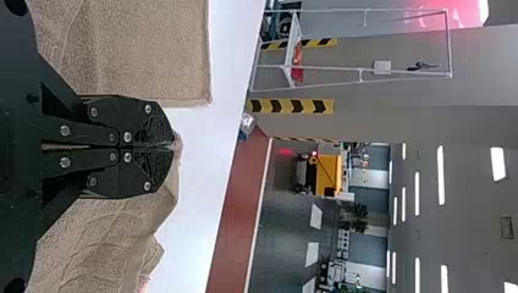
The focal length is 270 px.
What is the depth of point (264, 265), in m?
3.363
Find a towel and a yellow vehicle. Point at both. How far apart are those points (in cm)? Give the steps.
Towel: at (125, 48), depth ≈ 26.8 cm
Yellow vehicle: at (319, 167), depth ≈ 460.8 cm
Difference in the image plane ≈ 122.2 cm
Depth difference = 460.8 − 26.8 = 434.0 cm
Distance = √(difference in the image plane² + depth difference²) = √(122.2² + 434.0²) = 450.9 cm
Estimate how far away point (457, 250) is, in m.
4.530
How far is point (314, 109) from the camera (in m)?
2.232
